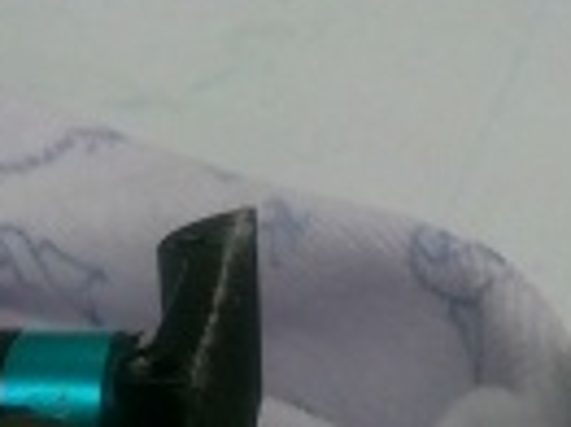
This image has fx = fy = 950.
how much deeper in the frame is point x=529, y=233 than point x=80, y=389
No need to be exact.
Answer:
Point x=529, y=233 is farther by 6 inches.
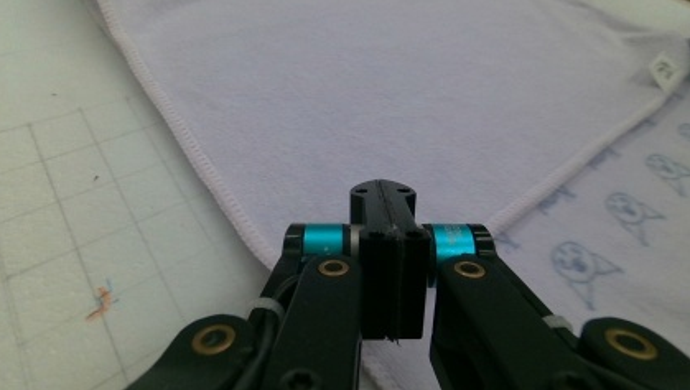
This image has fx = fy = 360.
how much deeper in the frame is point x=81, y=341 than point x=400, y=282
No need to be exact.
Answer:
Point x=81, y=341 is farther by 1 inch.
